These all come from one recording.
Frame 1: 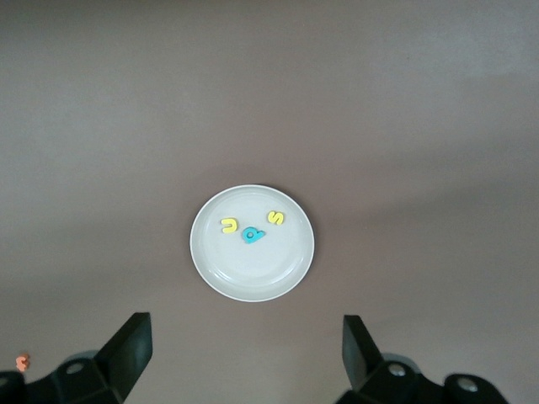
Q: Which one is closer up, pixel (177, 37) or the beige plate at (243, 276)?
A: pixel (177, 37)
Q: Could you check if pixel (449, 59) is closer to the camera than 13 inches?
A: No.
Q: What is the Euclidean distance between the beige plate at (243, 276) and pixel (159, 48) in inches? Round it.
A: 15
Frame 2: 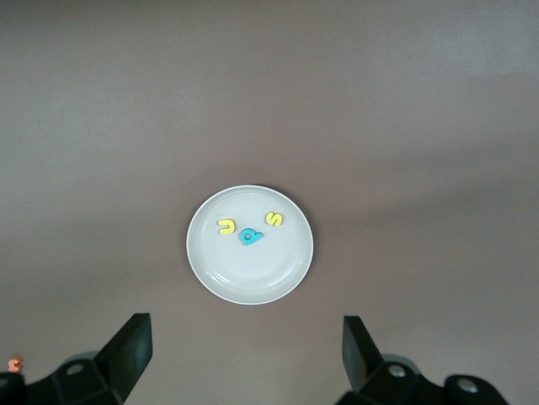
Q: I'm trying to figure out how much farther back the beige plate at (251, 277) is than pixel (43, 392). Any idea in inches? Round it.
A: 17
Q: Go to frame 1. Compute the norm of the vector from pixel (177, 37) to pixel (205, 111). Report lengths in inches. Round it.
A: 4
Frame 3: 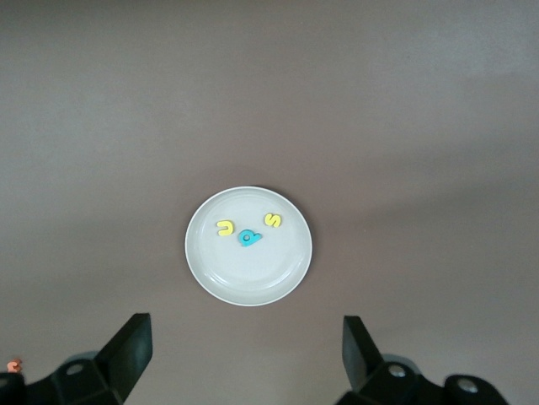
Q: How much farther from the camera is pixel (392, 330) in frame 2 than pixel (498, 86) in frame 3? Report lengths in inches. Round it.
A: 4
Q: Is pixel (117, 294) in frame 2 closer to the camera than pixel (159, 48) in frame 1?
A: No.
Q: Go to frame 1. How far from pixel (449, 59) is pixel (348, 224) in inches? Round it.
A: 11
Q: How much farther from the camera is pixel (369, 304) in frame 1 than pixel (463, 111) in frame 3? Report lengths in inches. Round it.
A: 3
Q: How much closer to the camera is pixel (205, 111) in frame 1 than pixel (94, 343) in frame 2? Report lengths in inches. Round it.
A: 3
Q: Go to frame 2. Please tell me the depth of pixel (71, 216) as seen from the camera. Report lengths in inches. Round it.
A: 21
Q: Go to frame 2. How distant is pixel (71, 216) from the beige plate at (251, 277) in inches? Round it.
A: 12
